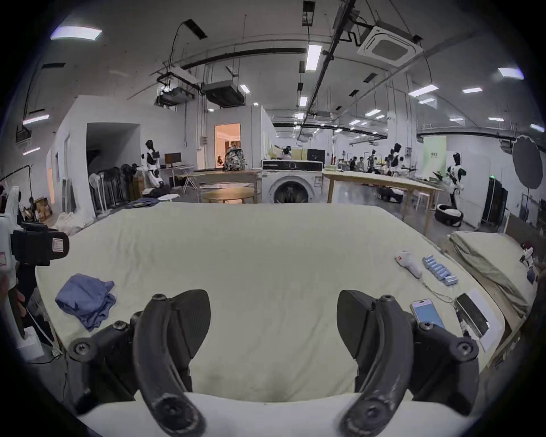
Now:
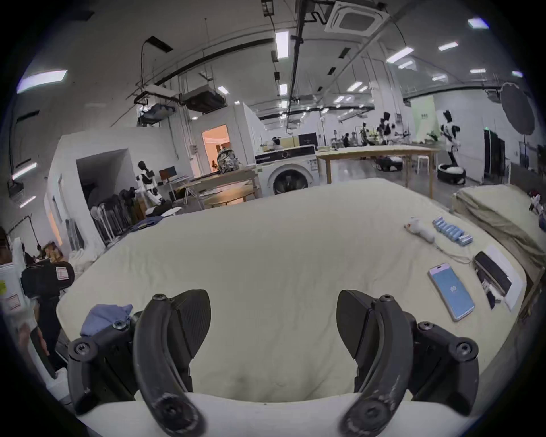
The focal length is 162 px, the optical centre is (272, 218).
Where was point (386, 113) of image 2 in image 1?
[397, 145]
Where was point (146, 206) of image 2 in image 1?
[144, 186]
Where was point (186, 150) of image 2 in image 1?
[196, 140]
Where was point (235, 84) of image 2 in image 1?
[258, 86]
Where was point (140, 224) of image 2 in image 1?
[136, 202]
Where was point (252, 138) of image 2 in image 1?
[262, 142]
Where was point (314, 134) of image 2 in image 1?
[323, 151]
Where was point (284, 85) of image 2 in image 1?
[305, 97]
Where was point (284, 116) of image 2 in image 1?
[298, 127]
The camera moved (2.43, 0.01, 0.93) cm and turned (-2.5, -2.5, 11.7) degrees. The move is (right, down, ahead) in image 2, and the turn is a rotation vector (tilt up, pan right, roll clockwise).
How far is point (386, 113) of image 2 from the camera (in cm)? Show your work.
Same point in image 1: (397, 145)
Lens distortion: too large to triangulate
Depth by eye ≈ 285.5 cm
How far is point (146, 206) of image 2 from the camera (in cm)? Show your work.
Same point in image 1: (144, 186)
Lens distortion: too large to triangulate
Depth by eye ≈ 412.3 cm
